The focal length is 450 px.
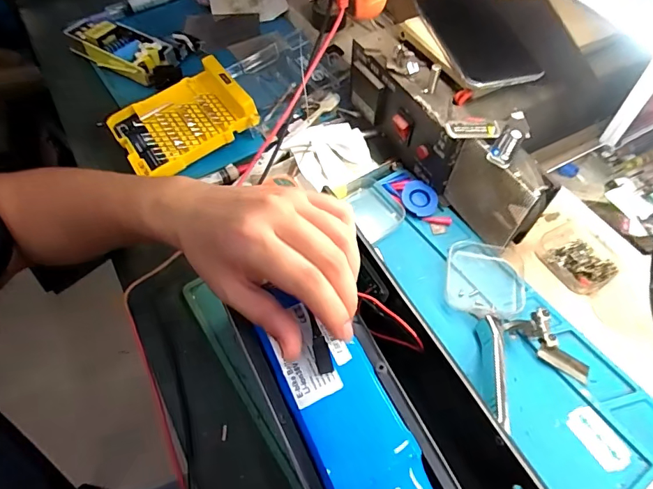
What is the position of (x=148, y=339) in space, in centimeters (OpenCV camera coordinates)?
(-14.4, 7.7, 36.0)

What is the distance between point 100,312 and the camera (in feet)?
3.833

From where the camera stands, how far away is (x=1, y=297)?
45.24 inches

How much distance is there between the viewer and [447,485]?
0.253 metres

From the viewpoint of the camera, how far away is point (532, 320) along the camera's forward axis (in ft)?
1.194

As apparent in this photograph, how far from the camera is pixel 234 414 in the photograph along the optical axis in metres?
0.324

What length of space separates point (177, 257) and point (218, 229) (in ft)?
0.401

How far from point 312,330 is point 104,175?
216 millimetres

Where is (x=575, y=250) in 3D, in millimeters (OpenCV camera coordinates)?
(216, 5, 386)

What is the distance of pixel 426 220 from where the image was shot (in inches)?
16.32

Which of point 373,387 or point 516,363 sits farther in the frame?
point 516,363

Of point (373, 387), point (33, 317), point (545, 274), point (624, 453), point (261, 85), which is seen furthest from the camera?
point (33, 317)

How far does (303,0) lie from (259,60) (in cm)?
12.9

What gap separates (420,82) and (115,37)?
1.275ft

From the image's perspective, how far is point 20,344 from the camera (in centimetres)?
111.4

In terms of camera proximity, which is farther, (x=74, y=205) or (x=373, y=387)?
(x=74, y=205)

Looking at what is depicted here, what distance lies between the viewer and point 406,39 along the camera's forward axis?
43.1 centimetres

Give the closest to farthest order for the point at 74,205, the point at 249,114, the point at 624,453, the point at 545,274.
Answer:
the point at 624,453
the point at 74,205
the point at 545,274
the point at 249,114

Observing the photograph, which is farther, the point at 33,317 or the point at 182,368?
the point at 33,317

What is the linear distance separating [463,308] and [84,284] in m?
1.129

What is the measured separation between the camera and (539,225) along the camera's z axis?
0.429 m

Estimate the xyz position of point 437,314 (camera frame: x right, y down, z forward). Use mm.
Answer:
(91, 57, 365)
